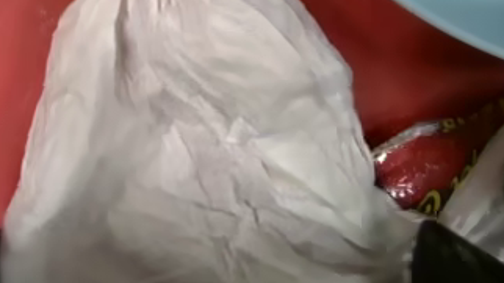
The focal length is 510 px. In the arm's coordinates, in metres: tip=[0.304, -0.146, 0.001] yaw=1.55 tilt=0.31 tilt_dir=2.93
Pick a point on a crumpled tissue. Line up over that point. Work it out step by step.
Crumpled tissue: pixel (182, 179)
Going straight down, the gripper lands at: (206, 248)
Error right in the picture ≈ -0.004 m
Error up in the picture ≈ 0.016 m
Picture right, in the arm's axes = (cos(yaw), sin(yaw)) = (cos(1.55), sin(1.55)) = (0.021, 1.000)
Picture up, in the arm's axes = (-sin(yaw), cos(yaw)) = (-1.000, 0.021)
Move = error right * picture right + error up * picture up = -0.004 * (0.021, 1.000) + 0.016 * (-1.000, 0.021) = (-0.016, -0.004) m
New position = tip + move = (0.304, -0.146) + (-0.016, -0.004) = (0.288, -0.150) m
Length of the move = sqrt((-0.016)^2 + (-0.004)^2) = 0.016 m
Lined up before moving (within 0.02 m)? 0.016 < 0.02, so yes
